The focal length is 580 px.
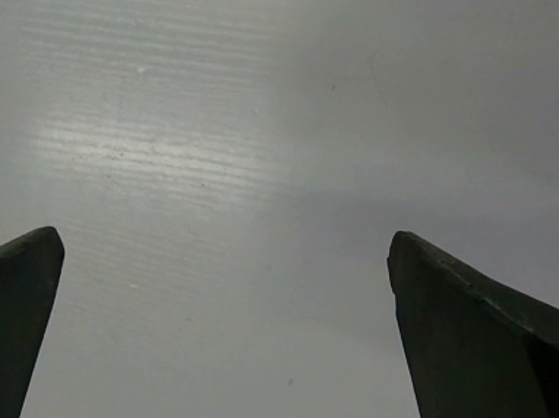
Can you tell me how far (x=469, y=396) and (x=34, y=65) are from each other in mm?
244

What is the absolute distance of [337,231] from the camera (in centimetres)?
26.5

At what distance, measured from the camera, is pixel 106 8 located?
9.84 inches

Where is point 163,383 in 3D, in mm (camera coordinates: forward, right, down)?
(309, -63, 93)

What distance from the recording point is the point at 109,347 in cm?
30.8

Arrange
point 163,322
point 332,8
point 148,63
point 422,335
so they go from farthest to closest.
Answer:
point 163,322, point 148,63, point 332,8, point 422,335

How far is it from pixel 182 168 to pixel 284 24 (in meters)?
0.08

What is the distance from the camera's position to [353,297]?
0.898 ft

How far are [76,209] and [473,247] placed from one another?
189 mm

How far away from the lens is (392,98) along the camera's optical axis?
0.792 feet

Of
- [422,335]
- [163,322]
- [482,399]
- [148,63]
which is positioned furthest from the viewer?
[163,322]

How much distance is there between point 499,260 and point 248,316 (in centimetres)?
11.9

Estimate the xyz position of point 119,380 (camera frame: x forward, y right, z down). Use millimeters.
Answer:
(314, -88, 94)

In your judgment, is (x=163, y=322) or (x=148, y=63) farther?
(x=163, y=322)

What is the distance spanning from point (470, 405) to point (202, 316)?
20.5cm

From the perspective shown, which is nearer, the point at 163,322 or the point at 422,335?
the point at 422,335

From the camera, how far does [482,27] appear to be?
0.743ft

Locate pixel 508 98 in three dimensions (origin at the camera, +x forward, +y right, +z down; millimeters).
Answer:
(233, 92, -45)

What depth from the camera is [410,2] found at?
228mm

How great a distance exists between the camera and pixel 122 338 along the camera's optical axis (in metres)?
0.30

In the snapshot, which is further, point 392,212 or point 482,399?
point 392,212

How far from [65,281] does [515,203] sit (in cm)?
22.3

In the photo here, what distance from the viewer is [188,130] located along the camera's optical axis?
10.29 inches
